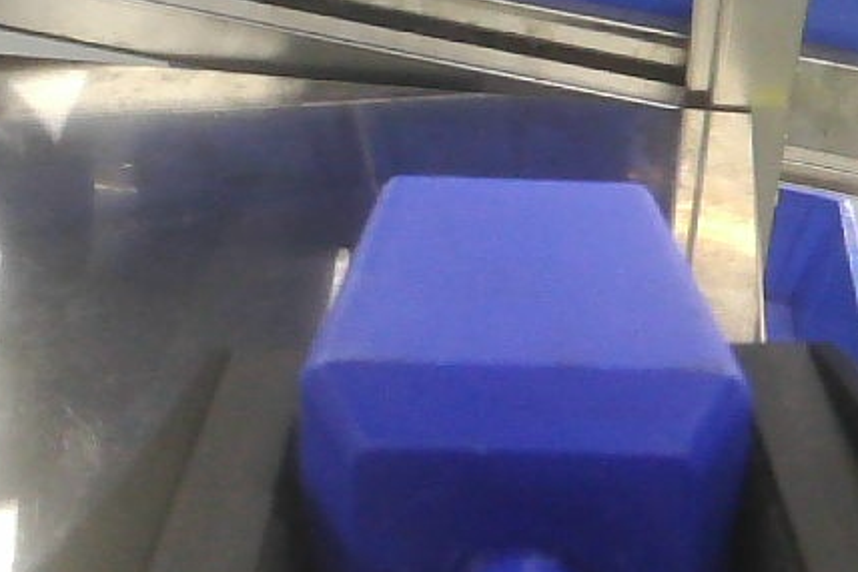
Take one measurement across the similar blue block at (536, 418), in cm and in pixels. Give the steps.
True size ~ 4.0 cm
Edge pixels: (303, 418), (750, 418)
Size in the image = 750 - 303 = 447 px
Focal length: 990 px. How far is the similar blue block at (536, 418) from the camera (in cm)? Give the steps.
Depth = focal length * true size / size in the image = 990 * 4.0 / 447 = 8.9 cm
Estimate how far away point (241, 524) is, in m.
0.08
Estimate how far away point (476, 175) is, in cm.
55.4
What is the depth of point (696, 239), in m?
0.51
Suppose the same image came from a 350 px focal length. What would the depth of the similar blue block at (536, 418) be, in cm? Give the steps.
Depth = focal length * true size / size in the image = 350 * 4.0 / 447 = 3.1 cm
